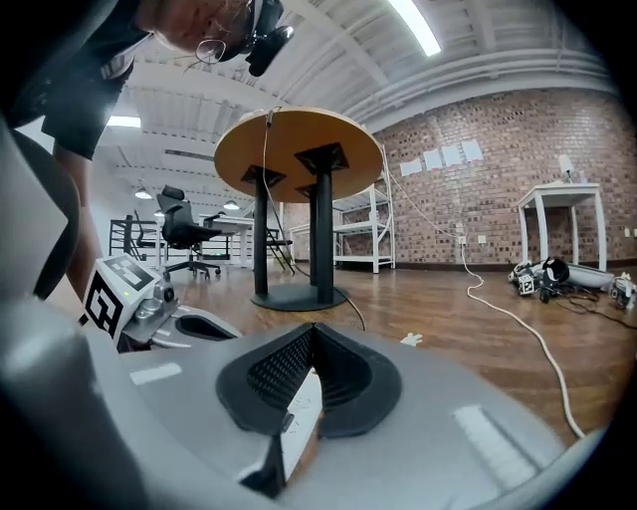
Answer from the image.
Where in the image do you see a round table, and how far from the camera (in centimeters)? Answer: 300,138, 49.0 centimetres
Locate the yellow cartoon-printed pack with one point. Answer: not found
